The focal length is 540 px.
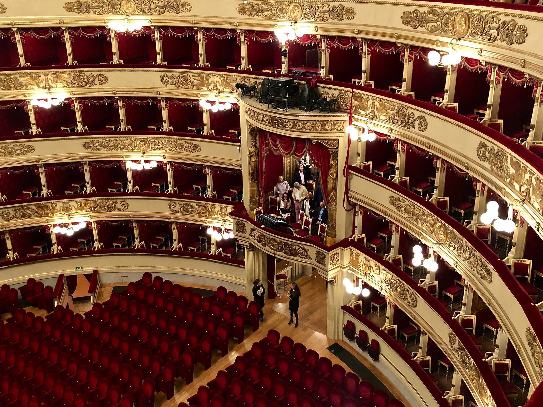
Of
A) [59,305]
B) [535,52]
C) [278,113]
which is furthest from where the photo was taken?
[59,305]

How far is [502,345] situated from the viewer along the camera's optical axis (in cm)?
1219

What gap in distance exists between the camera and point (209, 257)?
2299 cm

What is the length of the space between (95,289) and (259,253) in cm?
737

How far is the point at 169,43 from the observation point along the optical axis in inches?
915

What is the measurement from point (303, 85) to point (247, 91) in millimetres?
2454

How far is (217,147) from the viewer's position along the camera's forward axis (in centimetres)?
2152

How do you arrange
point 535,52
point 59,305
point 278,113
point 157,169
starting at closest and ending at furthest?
1. point 535,52
2. point 278,113
3. point 59,305
4. point 157,169

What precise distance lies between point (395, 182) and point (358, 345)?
6.10 metres

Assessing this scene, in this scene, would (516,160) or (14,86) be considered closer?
(516,160)

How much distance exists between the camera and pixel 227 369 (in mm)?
17279

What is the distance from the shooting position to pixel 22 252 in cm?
2384

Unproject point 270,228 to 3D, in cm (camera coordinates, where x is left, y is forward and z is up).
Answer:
(2, 1946, -90)

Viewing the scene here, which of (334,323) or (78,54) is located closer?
(334,323)

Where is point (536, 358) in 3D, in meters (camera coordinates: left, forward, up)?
(-4.42, 9.03, -2.59)

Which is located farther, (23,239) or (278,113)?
(23,239)

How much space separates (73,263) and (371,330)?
1316 cm

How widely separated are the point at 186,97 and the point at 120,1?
436 cm

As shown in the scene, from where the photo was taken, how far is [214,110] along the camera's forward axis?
21.9 m

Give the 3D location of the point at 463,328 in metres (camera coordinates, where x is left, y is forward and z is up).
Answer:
(-4.82, 13.56, -3.13)

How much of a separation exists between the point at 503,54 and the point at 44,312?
19699mm

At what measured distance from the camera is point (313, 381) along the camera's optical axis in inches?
638

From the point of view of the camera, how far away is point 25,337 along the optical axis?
62.6 ft
